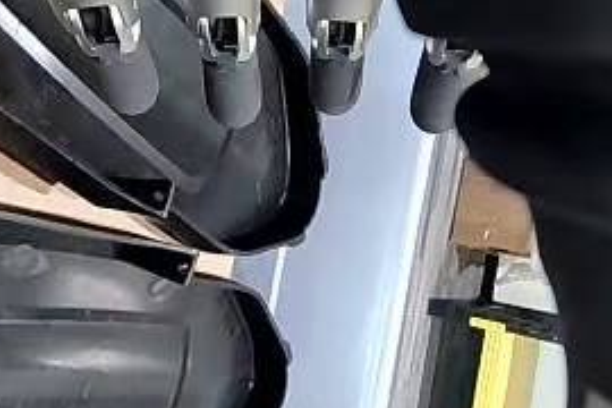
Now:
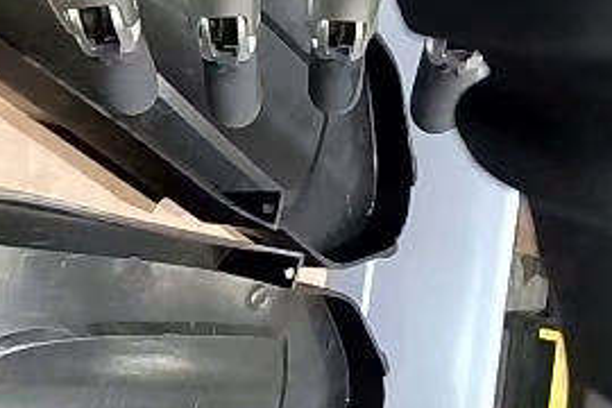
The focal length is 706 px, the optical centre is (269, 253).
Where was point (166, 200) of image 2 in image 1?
[60, 184]
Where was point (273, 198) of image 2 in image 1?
[164, 185]
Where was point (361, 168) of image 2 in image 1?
[272, 158]
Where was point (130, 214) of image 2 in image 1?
[25, 197]
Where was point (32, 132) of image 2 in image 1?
out of view
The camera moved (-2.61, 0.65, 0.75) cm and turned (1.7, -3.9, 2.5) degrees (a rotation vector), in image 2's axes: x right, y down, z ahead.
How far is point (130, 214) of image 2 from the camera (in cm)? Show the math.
In image 1: (25, 197)
Lens distortion: small
With the camera's turn undone = (25, 197) rotated by (-1.7, 3.9, -2.5) degrees = (76, 228)
Parallax in x = 76 - 130 = -54 px
Pixels from centre = 76 - 269 = -193 px
Depth = (focal length * move right - pixels from centre * move ahead) / parallax = (706 * (-2.61) - (-193) * 0.75) / (-54) = (-1842.66 - (-144.75)) / (-54) = -1697.91 / (-54) = 31.4 cm
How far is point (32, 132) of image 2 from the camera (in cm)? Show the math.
In image 1: out of view, so can't triangulate
Depth ~ 27.7 cm
